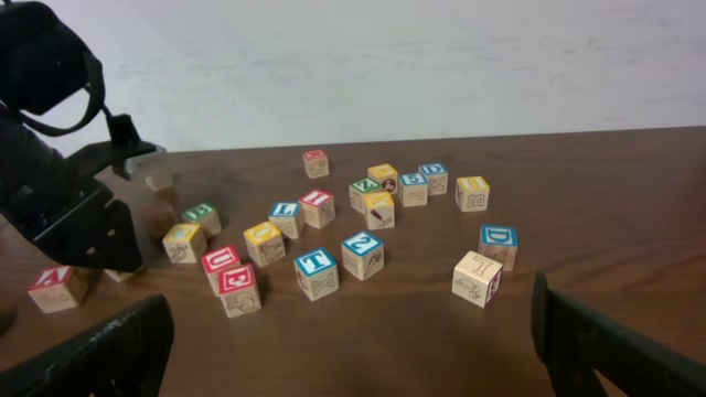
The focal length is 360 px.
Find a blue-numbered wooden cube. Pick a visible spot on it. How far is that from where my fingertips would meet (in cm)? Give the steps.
Where the fingertips would meet: pixel (348, 328), depth ≈ 9.5 cm
Blue-numbered wooden cube: pixel (499, 236), depth ≈ 33.2 cm
Forward = object depth - fingertip depth = 33.2 - 9.5 = 23.7 cm
Right of the fingertips ≈ 13.9 cm
Down from the fingertips ≈ 0.2 cm
Distance = √(forward² + right² + down²) = √(23.7² + 13.9² + 0.2²) = 27.5 cm
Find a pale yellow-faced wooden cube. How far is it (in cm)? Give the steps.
Location: (263, 236)
Edge pixels: (256, 225), (274, 261)
Apparent span = √((274 - 256)² + (261 - 225)²) = 40 px
Actual span ≈ 4.1 cm
Distance from the camera = focal length · actual span / apparent span = 360 · 4.1 / 40 = 36.9 cm
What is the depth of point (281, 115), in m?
0.604
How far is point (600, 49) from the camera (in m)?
0.533
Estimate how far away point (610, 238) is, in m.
0.365
